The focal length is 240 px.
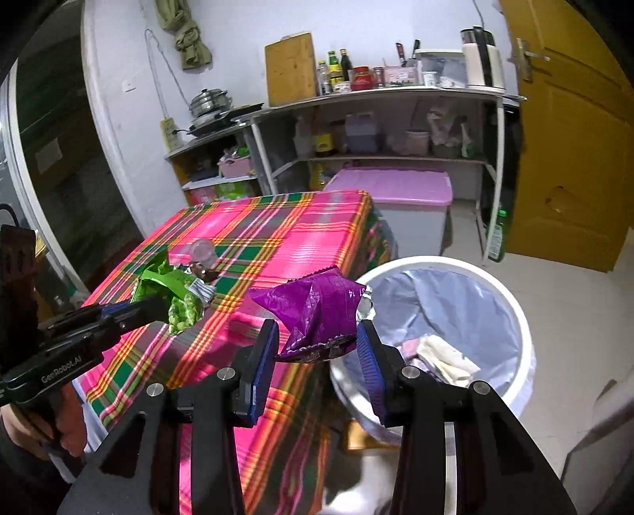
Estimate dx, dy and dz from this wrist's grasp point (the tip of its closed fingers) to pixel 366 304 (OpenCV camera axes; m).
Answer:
(0.027, -0.015, 0.002)

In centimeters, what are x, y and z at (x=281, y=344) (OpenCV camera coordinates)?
(-3.4, 7.7, 23.3)

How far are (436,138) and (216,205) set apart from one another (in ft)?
3.135

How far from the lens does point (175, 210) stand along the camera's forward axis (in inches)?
55.14

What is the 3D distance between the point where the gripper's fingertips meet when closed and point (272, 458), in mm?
136

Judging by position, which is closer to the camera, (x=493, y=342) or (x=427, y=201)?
(x=493, y=342)

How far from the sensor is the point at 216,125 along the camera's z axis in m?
1.017

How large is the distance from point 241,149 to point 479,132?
1.175 meters

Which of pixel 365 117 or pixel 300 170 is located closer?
pixel 365 117

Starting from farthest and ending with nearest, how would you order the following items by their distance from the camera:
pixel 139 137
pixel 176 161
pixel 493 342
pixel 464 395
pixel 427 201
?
1. pixel 176 161
2. pixel 139 137
3. pixel 427 201
4. pixel 493 342
5. pixel 464 395

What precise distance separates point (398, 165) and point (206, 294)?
118.3 cm

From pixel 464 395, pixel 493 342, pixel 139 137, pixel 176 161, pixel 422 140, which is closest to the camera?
pixel 464 395

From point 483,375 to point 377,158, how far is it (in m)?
1.077

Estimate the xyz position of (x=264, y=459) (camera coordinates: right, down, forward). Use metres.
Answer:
(-0.043, 0.160, 0.151)

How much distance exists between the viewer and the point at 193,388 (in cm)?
7.3

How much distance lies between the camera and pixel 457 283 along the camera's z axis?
1.009 ft

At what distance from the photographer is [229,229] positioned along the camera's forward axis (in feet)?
1.563

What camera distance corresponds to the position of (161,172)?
48.78 inches

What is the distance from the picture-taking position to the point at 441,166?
1.081m

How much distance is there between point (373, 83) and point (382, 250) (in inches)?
36.66

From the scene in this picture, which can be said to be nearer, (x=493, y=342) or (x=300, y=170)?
(x=493, y=342)

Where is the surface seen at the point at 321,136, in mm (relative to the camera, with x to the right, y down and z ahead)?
(28, -675, 1146)

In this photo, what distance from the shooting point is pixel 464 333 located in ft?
1.011

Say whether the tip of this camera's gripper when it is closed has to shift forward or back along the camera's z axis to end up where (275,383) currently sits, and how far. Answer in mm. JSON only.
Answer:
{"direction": "forward", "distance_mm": 74}

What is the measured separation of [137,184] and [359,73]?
1398 millimetres

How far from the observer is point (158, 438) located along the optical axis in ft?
0.144

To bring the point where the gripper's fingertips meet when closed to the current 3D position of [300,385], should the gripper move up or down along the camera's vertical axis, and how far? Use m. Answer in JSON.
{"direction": "down", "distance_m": 0.076}
